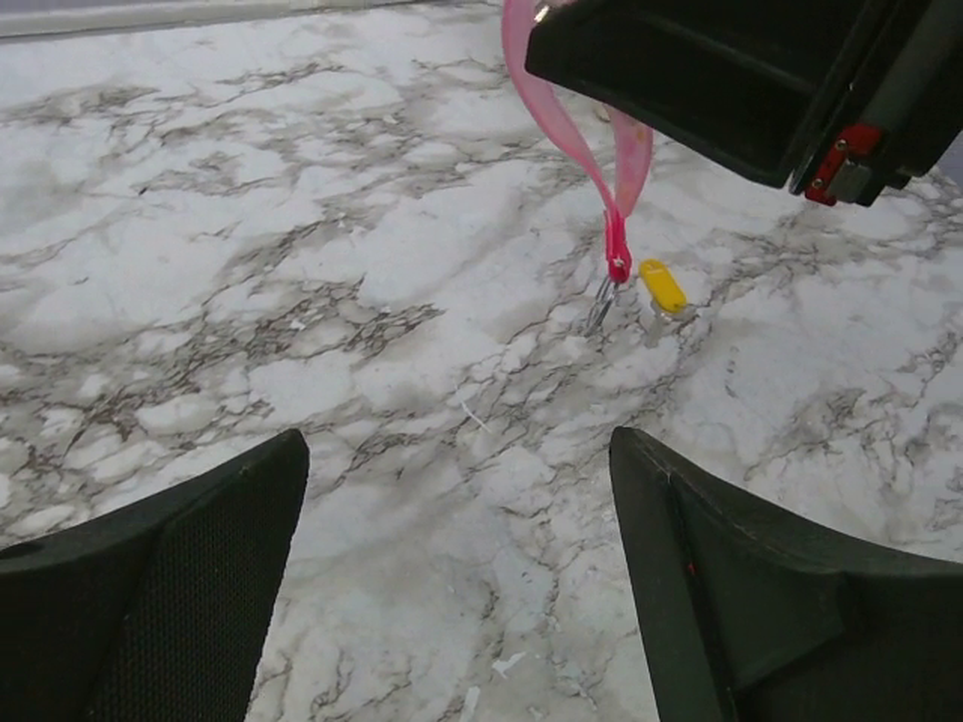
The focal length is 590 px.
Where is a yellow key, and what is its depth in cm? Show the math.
Position in the image: (656, 277)
Opposite edges: (644, 260), (679, 312)
Size in pixels = sqrt((679 - 644)^2 + (312 - 260)^2) = 63 px
Real size: about 4.7 cm
Depth = focal length * real size / size in pixels = 590 * 4.7 / 63 = 44.0 cm
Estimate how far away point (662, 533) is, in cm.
10.8
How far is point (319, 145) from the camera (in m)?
0.44
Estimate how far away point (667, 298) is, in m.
0.42
